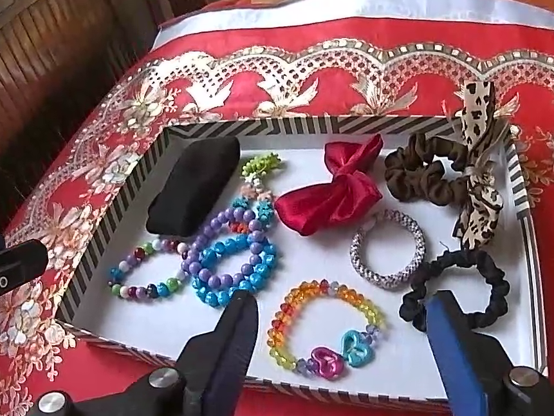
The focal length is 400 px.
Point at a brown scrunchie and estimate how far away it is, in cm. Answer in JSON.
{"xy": [413, 174], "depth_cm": 30.6}
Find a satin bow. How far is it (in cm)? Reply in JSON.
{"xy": [341, 200], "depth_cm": 29.1}
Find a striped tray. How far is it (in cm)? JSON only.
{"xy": [152, 331], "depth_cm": 26.0}
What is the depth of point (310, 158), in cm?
35.8
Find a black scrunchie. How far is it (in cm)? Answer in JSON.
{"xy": [413, 311], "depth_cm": 23.4}
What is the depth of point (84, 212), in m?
0.368
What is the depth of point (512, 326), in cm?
22.5
